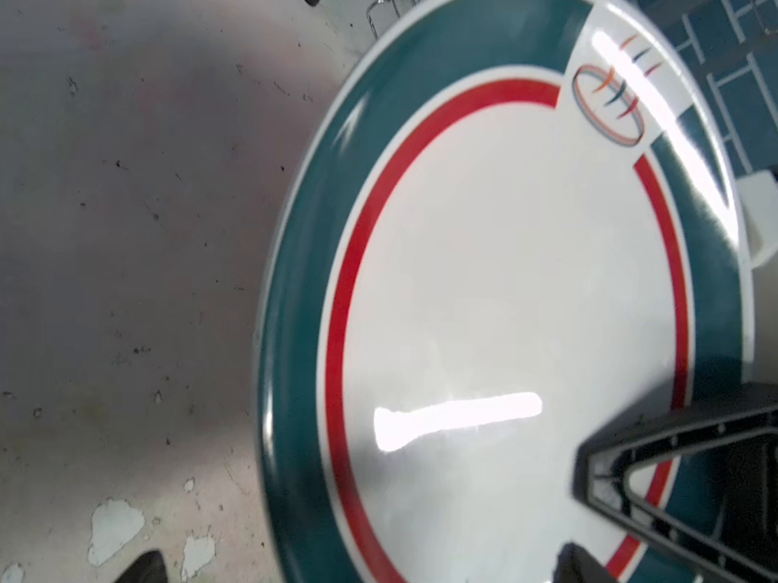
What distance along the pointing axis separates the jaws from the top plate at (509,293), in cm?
6.2 centimetres or so.
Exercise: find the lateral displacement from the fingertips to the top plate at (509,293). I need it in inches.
About 1.7 inches right, I think.
